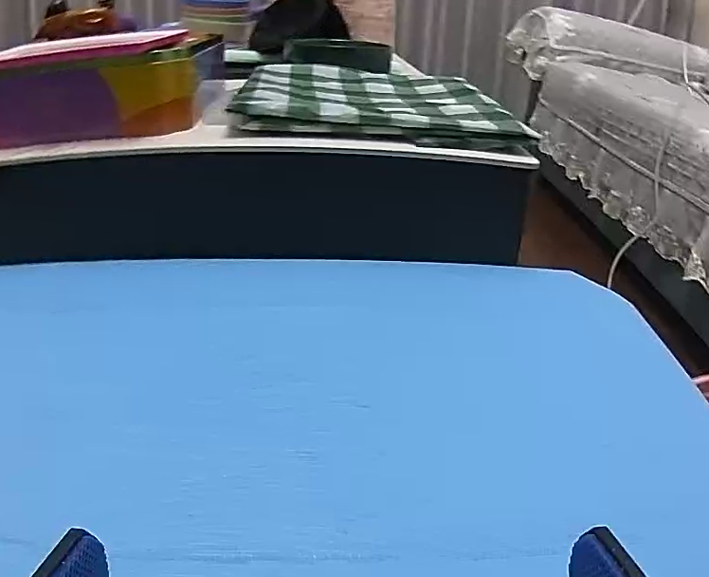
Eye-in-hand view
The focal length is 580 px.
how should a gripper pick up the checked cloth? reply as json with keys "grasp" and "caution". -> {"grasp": "pinch the folded layers together at a near edge and lift slowly", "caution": "it's soft and may unfold or slide, so keep hold of all the layers"}
Estimate the distance between the camera and the spot at 594,250. -> 135.7 cm
What's the range from the camera to the point at 246,434? -> 30.5 cm
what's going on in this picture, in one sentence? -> a gripper's two dark blue fingertips are over an empty light blue surface, with a white-topped table holding a colourful box and a folded green checked cloth behind it, and a lacy, covered piece of furniture off to the right.
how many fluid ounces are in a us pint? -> 16 fluid ounces
